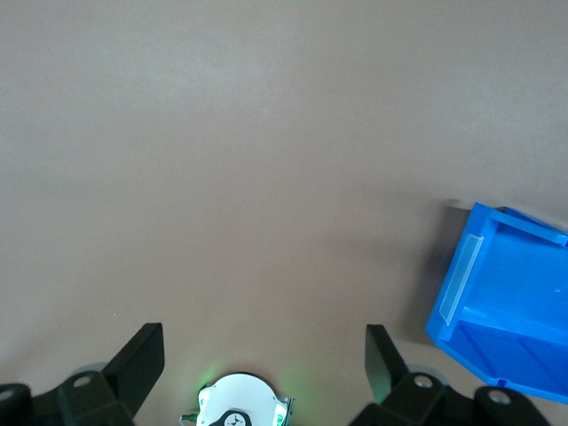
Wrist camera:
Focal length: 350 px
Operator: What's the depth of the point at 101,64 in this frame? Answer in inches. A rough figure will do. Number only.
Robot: 23
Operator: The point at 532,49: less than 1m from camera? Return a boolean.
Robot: true
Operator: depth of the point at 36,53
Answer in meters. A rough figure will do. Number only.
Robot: 0.59
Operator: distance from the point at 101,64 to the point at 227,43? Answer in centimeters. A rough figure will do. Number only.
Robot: 22
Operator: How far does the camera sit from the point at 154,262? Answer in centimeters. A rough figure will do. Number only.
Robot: 67
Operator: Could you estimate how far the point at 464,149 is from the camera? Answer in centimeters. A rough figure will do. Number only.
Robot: 56
